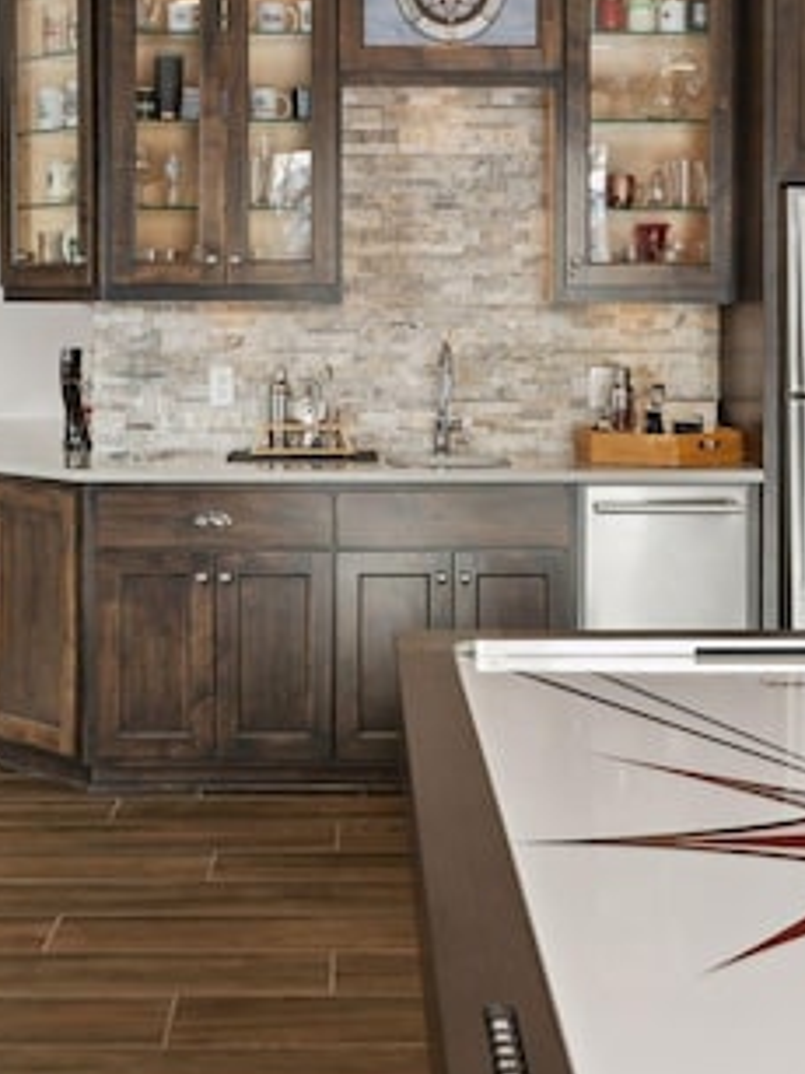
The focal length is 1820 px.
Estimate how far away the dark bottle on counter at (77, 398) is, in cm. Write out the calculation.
Endpoints: (72, 346), (80, 466)
Actual size: about 38.4 cm
Apparent size = sqrt((80 - 72)^2 + (466 - 346)^2) = 120 px
Depth = focal length * actual size / apparent size = 1820 * 38.4 / 120 = 582.4 cm
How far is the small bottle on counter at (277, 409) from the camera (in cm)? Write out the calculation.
Endpoints: (280, 368), (278, 450)
Actual size: about 25.3 cm
Apparent size = sqrt((280 - 278)^2 + (450 - 368)^2) = 82 px
Depth = focal length * actual size / apparent size = 1820 * 25.3 / 82 = 561.5 cm
